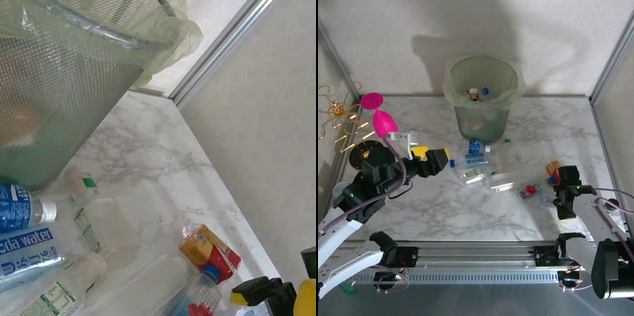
Tell me which way, left or right, the TCP should go for the white label located at (39, 308).
A) right B) left
B
Which direction, up or down in its own view, must the hand go to point right at the white label located at (39, 308)?
A) up B) down
B
From the fingertips, how far forward (along the gripper axis) is the white label located at (39, 308)?
A) 17.0 centimeters B) 33.8 centimeters C) 67.2 centimeters D) 133.6 centimeters
A
